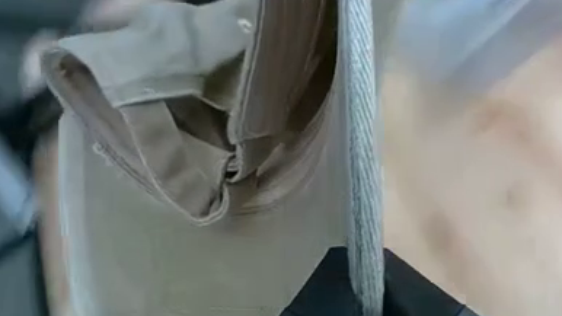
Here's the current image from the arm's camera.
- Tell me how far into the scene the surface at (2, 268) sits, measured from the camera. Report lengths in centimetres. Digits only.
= 56
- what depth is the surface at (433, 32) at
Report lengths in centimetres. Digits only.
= 46
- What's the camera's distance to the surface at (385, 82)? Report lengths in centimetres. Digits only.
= 46
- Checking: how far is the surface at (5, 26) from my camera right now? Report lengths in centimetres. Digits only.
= 63
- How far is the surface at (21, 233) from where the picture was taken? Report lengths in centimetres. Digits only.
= 57
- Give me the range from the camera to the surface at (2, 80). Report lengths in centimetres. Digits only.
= 61
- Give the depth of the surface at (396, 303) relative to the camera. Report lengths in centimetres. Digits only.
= 7
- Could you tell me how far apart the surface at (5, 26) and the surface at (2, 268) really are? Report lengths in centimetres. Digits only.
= 30
